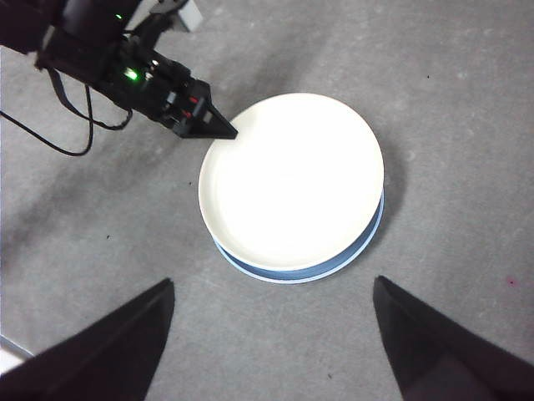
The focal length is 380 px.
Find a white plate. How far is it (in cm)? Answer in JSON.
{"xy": [289, 191], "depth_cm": 41.0}
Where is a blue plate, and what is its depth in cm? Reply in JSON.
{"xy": [312, 273], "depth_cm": 38.0}
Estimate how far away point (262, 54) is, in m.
0.578
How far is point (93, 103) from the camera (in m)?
0.604
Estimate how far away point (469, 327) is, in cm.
34.5
